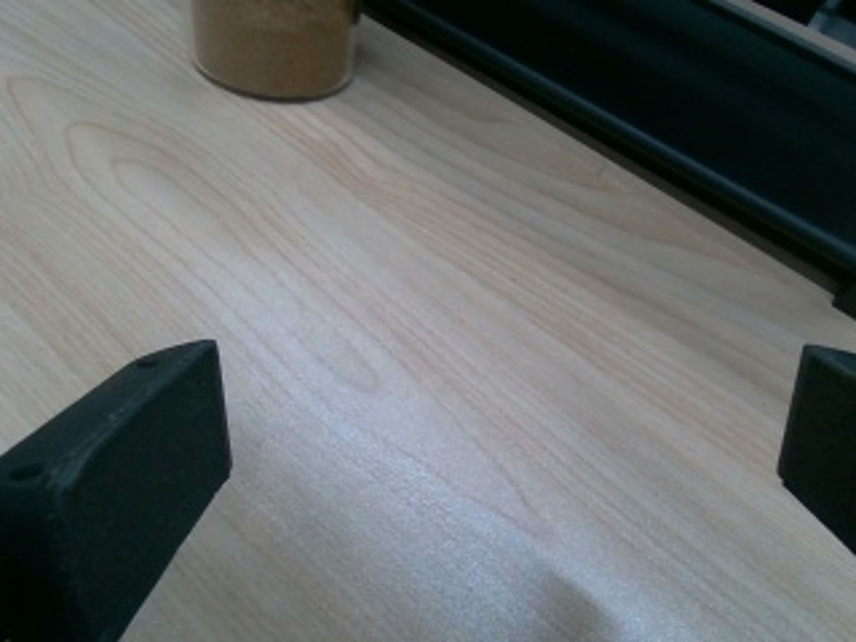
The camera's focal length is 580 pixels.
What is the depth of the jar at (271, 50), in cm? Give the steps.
Actual size ≈ 3.7 cm
Edge pixels: (196, 50), (354, 50)
Size in pixels = 354 - 196 = 158 px
Depth = focal length × actual size / size in pixels = 580 × 3.7 / 158 = 13.6 cm
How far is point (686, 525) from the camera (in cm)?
9.3
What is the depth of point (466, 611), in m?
0.077
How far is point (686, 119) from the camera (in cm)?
16.5
